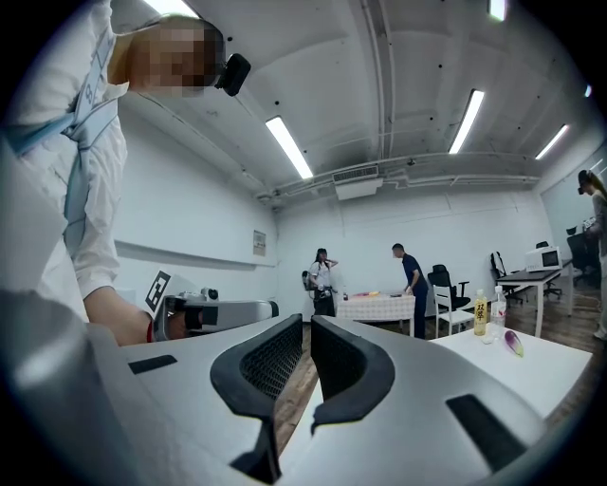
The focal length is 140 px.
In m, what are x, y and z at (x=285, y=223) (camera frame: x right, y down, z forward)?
(-0.535, -0.510, 3.662)

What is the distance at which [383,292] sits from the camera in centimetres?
258.1

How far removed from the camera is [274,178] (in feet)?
9.462

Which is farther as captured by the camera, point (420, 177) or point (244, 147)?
point (420, 177)

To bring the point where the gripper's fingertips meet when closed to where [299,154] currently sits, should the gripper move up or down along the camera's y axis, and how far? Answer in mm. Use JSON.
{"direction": "up", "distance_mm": 1326}

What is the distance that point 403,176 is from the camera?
91.61 inches

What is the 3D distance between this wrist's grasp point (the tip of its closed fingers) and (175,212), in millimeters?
2226

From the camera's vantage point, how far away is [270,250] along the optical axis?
3.345m

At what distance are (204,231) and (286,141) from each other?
1.718 m

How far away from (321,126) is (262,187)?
1.576m

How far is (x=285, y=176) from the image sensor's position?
9.288 feet

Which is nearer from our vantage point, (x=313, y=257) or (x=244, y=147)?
(x=244, y=147)

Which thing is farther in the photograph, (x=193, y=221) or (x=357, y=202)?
(x=357, y=202)

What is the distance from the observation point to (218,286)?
6.711ft

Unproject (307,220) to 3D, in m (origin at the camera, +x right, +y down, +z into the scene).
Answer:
(0.053, -0.549, 3.456)

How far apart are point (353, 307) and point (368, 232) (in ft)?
5.672

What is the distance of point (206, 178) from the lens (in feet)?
6.297

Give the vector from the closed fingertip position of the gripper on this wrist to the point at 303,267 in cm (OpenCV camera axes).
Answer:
(-5.3, 50.3, 315.8)

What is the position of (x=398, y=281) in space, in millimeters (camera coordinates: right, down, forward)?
(1867, 768, 2521)

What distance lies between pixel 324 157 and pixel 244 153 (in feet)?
4.928

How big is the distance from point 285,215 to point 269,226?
21.16 inches

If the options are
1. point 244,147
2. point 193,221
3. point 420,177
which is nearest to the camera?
point 193,221

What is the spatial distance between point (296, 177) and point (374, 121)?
181.7cm

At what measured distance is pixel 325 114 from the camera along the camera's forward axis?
169.2cm

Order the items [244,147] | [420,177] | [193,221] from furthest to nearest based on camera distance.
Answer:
[420,177]
[244,147]
[193,221]

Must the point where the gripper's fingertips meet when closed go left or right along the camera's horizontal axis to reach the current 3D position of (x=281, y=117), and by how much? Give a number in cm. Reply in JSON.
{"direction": "left", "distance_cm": 26.5}

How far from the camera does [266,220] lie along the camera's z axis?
3316mm
